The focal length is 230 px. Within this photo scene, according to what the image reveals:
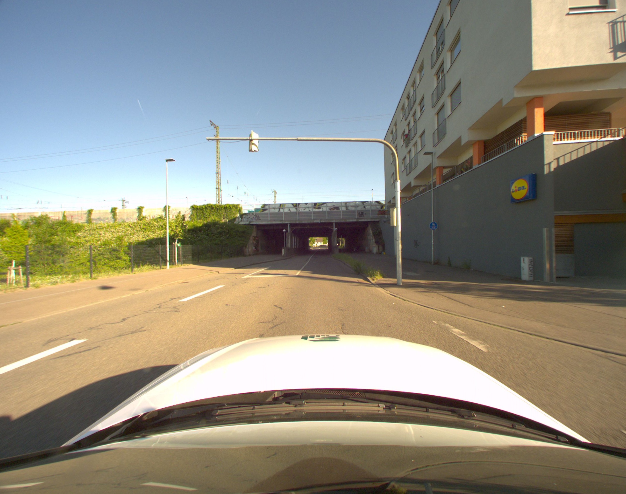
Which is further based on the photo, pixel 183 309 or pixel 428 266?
pixel 428 266

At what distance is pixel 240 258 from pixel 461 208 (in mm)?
24115

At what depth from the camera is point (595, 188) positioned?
31.4ft

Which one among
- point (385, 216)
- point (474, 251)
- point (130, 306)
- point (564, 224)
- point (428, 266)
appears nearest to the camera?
point (130, 306)

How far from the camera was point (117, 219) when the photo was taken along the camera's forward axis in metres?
42.5

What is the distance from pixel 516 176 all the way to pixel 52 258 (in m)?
44.5

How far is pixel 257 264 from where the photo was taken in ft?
80.6

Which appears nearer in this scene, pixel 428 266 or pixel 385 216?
pixel 428 266

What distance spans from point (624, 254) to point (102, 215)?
6155 centimetres

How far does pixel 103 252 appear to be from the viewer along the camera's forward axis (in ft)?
99.4

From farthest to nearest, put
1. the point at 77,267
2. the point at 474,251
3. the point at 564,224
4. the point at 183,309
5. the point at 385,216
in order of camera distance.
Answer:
the point at 385,216
the point at 77,267
the point at 474,251
the point at 564,224
the point at 183,309

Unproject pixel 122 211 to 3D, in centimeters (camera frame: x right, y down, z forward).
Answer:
(-3527, -616, 4232)

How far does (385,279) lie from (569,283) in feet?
20.8

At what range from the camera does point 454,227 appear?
48.9 feet

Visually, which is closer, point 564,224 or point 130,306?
point 130,306

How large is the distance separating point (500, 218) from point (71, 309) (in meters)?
16.7

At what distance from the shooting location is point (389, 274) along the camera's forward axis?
1215 centimetres

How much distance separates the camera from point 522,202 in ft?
32.2

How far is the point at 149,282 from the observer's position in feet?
37.3

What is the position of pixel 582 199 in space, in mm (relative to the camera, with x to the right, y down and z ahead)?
(10930, -1876, 9659)

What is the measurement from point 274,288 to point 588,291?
986 cm

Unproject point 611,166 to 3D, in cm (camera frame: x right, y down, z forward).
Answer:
(1193, -317, 949)

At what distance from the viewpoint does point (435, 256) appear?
1752 cm
